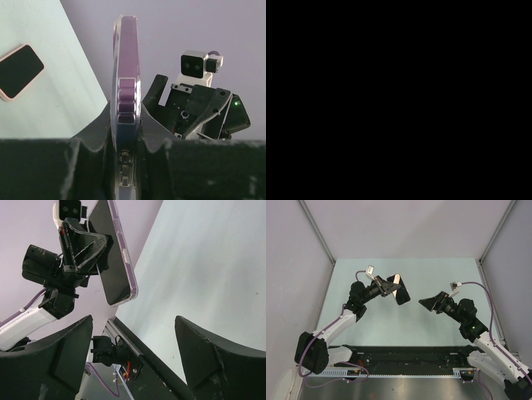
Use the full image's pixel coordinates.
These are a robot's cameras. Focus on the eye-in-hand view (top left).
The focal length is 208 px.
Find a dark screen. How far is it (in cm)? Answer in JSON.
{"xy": [14, 71], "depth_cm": 42.6}
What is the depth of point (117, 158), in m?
0.096
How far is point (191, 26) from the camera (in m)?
0.737
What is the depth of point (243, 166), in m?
0.032
